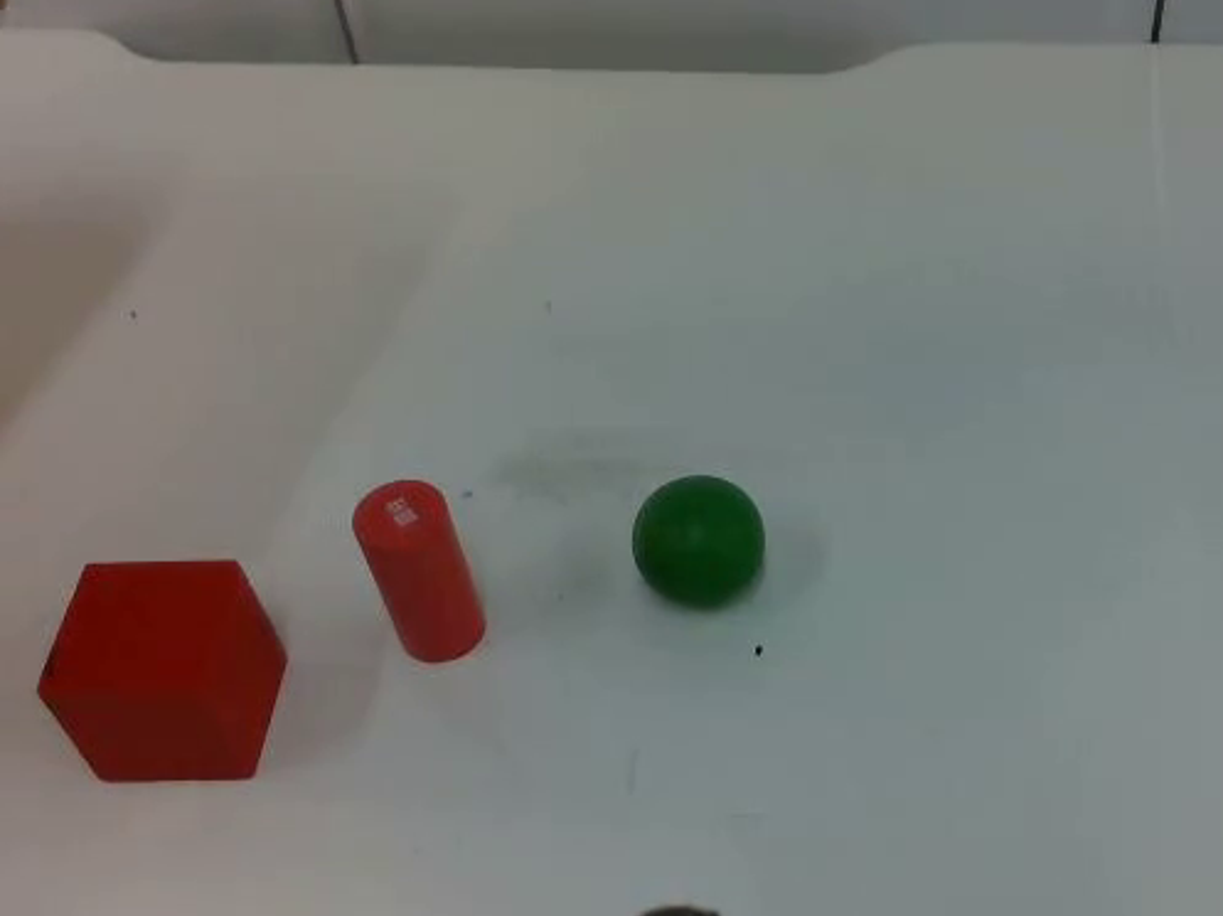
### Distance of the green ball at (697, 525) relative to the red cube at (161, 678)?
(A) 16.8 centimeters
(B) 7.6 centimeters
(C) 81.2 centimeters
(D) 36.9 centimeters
A

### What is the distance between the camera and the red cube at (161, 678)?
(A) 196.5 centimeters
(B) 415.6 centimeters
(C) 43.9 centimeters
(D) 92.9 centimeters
C

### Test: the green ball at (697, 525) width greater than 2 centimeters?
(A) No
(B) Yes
B

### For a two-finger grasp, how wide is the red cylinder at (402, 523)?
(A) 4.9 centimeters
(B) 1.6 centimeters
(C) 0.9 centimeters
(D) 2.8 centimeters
D

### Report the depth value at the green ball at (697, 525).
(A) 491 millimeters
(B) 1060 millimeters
A

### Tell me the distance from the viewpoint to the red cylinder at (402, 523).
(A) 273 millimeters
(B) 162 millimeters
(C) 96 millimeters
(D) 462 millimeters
D

